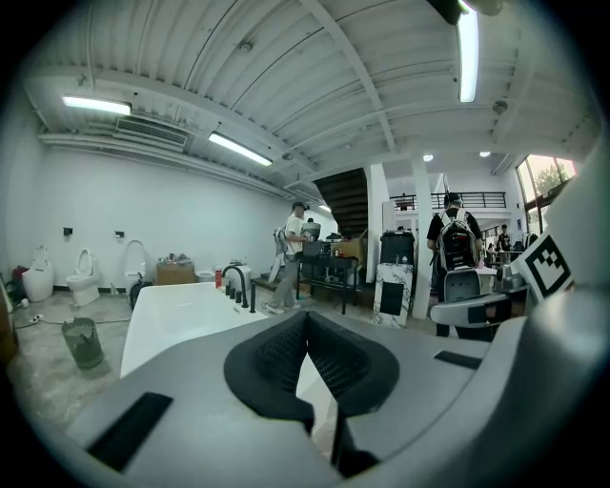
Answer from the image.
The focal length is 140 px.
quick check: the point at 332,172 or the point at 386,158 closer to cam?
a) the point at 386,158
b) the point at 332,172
a)
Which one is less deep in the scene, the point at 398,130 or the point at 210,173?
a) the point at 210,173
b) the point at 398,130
b)
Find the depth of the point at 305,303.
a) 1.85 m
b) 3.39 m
b)
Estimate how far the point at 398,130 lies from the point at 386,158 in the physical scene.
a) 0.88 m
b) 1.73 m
a)
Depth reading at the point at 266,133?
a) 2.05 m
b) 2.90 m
b)
